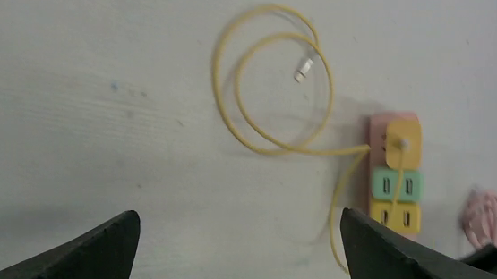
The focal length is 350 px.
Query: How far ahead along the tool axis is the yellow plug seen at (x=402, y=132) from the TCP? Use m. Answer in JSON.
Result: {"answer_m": 0.125}
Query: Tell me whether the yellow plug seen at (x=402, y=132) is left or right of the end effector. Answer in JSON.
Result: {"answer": "right"}
